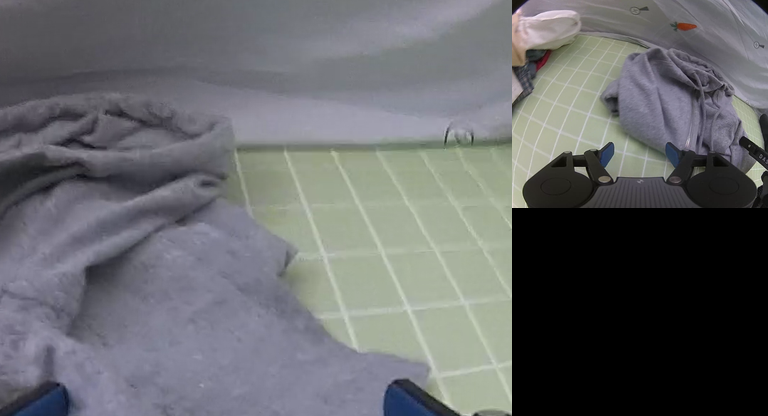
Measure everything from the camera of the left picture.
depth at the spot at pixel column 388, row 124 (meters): 0.399
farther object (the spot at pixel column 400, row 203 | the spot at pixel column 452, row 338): spot at pixel column 400, row 203
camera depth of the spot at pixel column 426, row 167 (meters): 0.386
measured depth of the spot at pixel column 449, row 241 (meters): 0.320
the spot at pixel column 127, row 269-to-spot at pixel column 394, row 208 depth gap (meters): 0.100
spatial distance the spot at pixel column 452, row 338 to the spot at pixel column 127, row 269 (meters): 0.169
